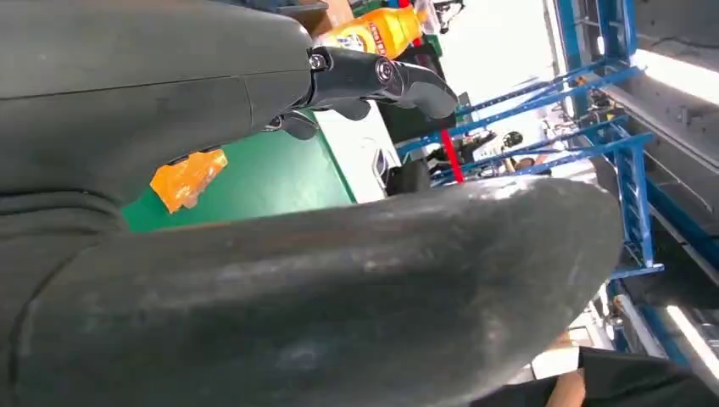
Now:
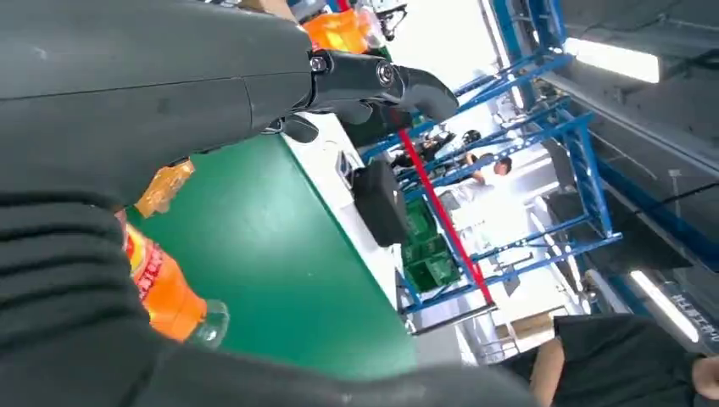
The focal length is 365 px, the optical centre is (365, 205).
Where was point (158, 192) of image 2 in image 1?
[186, 186]
